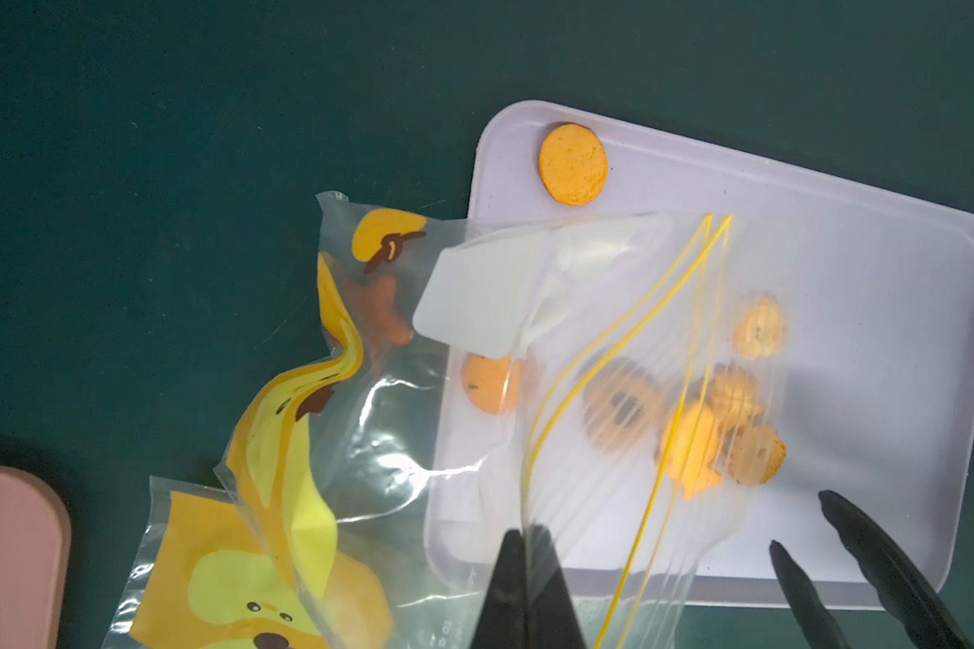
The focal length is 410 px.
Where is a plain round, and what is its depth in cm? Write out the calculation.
Pixel: (574, 162)
Opposite edges: (541, 181), (604, 149)
Span in the image = sqrt((604 - 541)^2 + (181 - 149)^2) = 71 px
True span: about 4.1 cm
Depth = focal length * true span / span in the image = 410 * 4.1 / 71 = 23.7 cm
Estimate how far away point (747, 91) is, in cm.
26.2
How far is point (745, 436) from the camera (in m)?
0.277
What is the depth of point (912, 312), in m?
0.290
